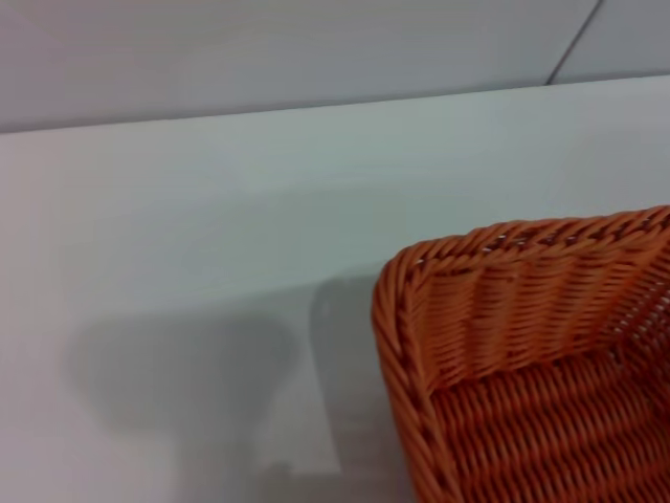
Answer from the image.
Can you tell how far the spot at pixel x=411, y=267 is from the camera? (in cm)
Approx. 25.4cm
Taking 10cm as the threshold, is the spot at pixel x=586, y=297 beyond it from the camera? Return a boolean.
True
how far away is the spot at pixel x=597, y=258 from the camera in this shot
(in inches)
Approx. 11.6in
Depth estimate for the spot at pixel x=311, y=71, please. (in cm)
Approx. 38.6cm
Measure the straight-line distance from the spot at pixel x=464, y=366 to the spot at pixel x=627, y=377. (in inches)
Approx. 3.8in
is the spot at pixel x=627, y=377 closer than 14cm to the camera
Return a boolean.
False
